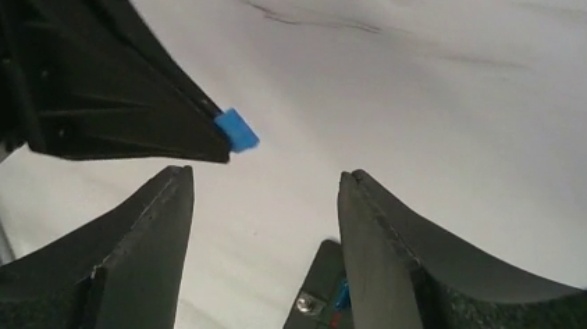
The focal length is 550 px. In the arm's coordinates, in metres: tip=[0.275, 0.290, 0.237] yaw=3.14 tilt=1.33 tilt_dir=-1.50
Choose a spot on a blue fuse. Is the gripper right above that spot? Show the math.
Blue fuse: pixel (241, 136)
Spot straight below the gripper: (364, 287)
Error right in the image ≈ -0.026 m
Error up in the image ≈ 0.041 m
Image right, in the arm's axes = (cos(yaw), sin(yaw)) = (cos(3.14), sin(3.14)) = (-1.000, 0.002)
Image up, in the arm's axes = (-sin(yaw), cos(yaw)) = (-0.002, -1.000)
Move = error right * image right + error up * image up = -0.026 * (-1.000, 0.002) + 0.041 * (-0.002, -1.000) = (0.026, -0.041) m
New position = tip + move = (0.275, 0.290) + (0.026, -0.041) = (0.301, 0.249) m
Distance to move = sqrt(0.026^2 + (-0.041)^2) = 0.049 m
Lined up (within 0.02 m)? 0.049 >= 0.02, so no
